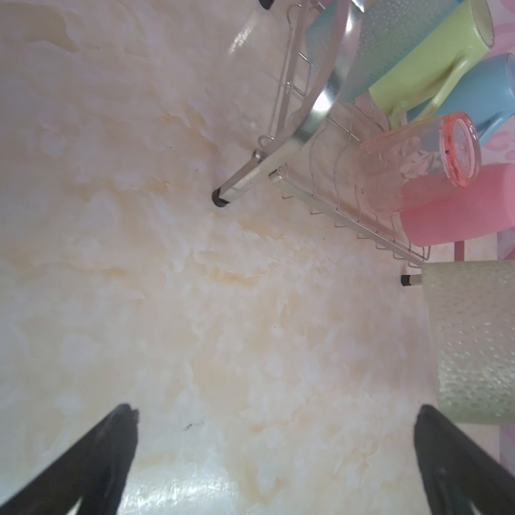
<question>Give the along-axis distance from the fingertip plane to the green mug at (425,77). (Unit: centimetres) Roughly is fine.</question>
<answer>Roughly 28 cm.</answer>
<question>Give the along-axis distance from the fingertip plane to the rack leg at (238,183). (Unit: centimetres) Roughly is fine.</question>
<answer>Roughly 17 cm.</answer>
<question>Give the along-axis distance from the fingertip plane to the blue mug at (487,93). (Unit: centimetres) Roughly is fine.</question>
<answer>Roughly 29 cm.</answer>
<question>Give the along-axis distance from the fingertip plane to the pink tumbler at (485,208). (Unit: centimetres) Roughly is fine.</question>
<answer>Roughly 21 cm.</answer>
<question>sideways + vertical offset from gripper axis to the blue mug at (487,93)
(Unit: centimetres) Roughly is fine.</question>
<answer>It's 24 cm right and 10 cm up.</answer>
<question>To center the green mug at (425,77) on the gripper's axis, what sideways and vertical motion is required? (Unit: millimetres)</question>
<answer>Go 160 mm right and 109 mm up.</answer>
